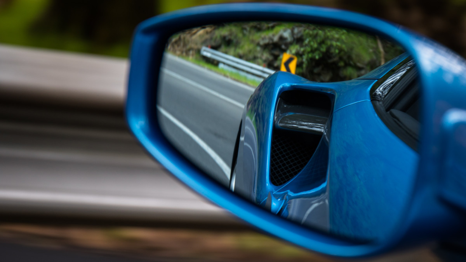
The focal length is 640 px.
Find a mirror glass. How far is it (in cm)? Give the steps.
Position in the image: (296, 120)
Edges: (164, 62), (414, 172)
Size in the image = sqrt((414 - 164)**2 + (172 - 62)**2) = 273 px
Physical size ~ 17.5 cm
Depth = focal length * physical size / size in the image = 640 * 17.5 / 273 = 41.0 cm
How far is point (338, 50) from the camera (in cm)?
38.2
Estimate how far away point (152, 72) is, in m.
0.449
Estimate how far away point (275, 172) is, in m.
0.414
